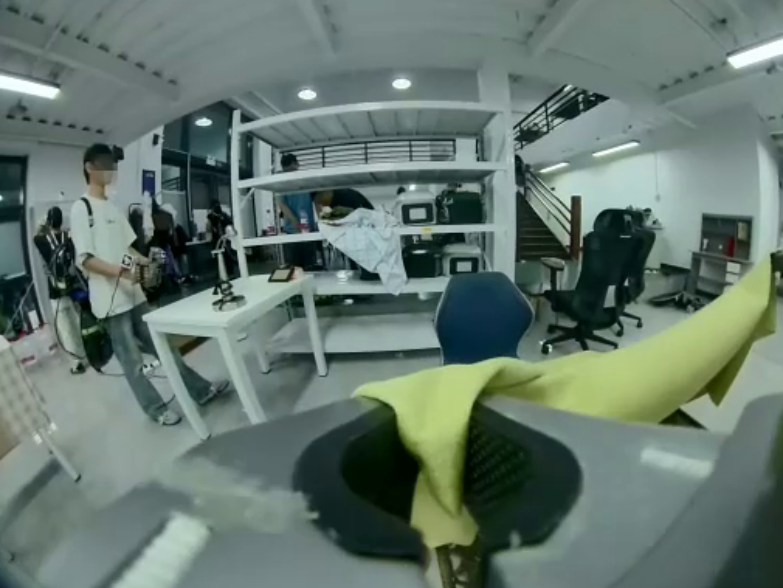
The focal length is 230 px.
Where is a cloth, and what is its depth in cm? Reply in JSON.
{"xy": [366, 235], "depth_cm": 144.2}
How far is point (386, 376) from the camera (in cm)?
156.2
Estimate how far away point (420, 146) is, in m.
7.071
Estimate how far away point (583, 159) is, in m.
4.649
